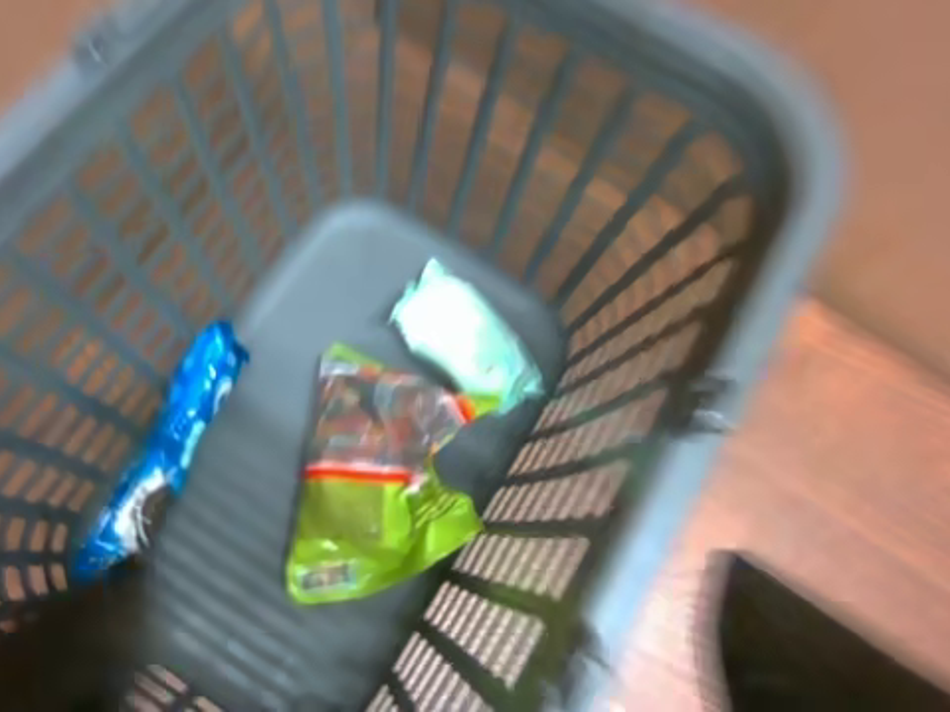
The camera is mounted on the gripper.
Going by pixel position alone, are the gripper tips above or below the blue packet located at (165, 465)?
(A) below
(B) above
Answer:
(A)
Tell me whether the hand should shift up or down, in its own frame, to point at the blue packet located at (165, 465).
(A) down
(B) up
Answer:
(A)
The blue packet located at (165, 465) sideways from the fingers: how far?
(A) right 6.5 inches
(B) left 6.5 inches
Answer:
(B)
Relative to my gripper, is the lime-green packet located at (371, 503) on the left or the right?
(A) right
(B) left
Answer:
(B)
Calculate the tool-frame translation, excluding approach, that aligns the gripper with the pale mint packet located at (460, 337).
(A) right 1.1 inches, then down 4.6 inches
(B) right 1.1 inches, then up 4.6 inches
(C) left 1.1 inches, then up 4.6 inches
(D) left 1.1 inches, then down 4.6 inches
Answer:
(A)
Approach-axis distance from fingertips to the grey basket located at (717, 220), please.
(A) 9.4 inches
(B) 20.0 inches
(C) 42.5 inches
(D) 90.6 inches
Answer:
(A)
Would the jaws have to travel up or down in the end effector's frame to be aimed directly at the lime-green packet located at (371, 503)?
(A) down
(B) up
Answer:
(A)
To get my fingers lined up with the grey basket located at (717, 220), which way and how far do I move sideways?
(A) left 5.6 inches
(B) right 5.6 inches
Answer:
(B)
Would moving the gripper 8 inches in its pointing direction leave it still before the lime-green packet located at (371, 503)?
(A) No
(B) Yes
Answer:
(B)
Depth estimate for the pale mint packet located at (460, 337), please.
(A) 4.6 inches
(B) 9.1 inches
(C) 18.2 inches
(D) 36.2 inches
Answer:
(C)
